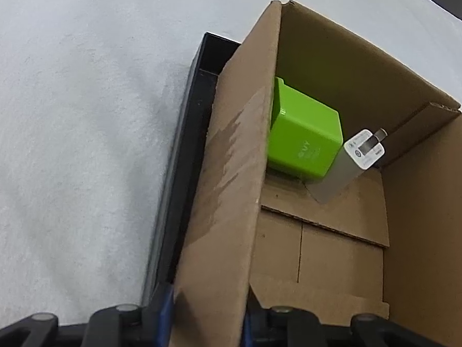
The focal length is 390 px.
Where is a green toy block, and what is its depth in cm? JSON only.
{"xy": [306, 133], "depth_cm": 21.4}
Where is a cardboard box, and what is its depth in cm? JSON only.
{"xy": [404, 243], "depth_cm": 25.0}
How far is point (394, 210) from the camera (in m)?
0.268
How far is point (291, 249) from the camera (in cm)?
23.9
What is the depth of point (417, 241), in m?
0.237
